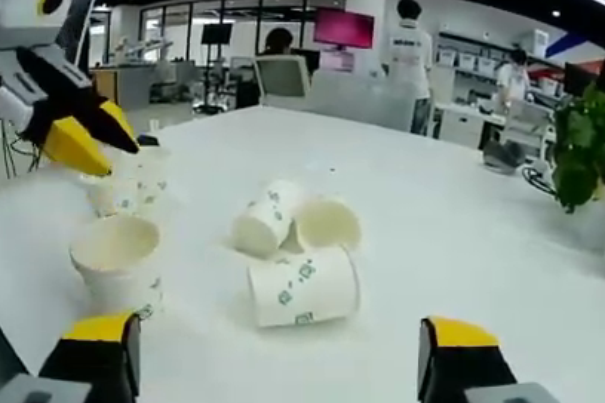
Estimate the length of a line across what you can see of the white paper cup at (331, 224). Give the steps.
Actual size: about 7.2 cm
Edge pixels: (295, 224), (359, 224)
Apparent size = 359 - 295 = 64 px
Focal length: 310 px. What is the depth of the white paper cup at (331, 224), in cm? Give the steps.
Distance = focal length * actual size / apparent size = 310 * 7.2 / 64 = 34.9 cm
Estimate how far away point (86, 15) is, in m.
0.482
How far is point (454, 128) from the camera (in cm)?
244.7
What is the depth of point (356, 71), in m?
3.027
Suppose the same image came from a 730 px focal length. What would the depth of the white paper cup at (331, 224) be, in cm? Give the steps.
Distance = focal length * actual size / apparent size = 730 * 7.2 / 64 = 82.1 cm
